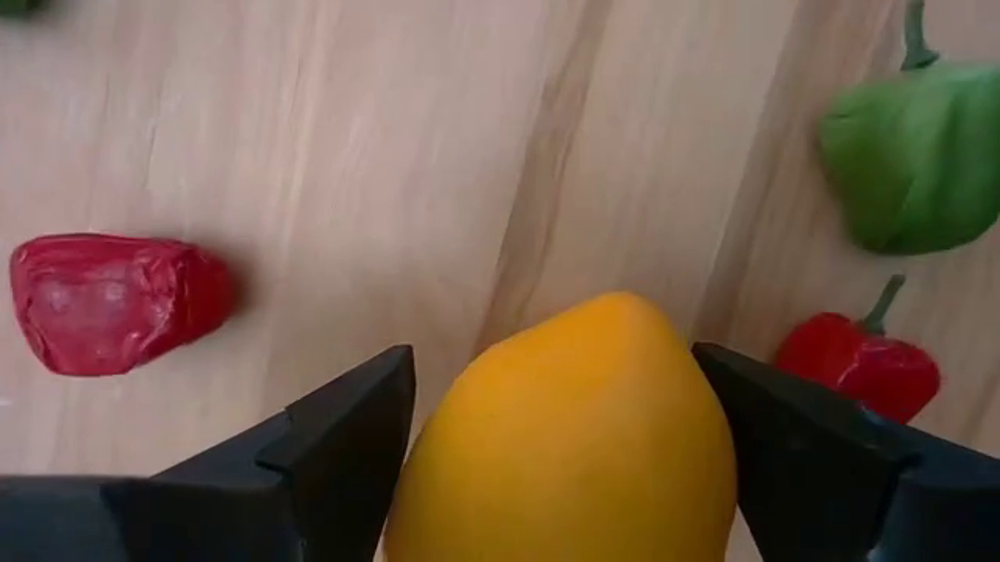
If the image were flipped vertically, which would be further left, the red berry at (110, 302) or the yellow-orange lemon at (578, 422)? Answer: the red berry
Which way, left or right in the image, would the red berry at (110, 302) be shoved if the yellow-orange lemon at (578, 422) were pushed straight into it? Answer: left
